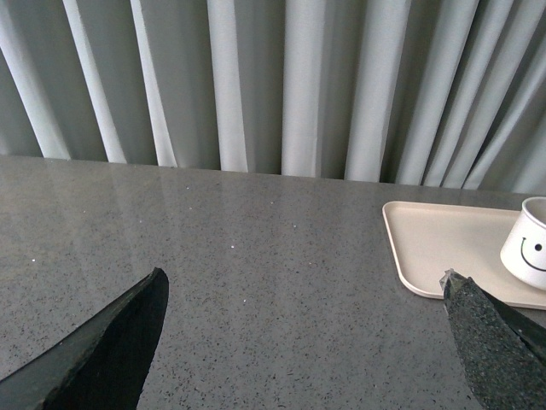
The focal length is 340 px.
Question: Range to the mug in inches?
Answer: 16.5 in

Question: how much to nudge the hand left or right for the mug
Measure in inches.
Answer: 12.0 in right

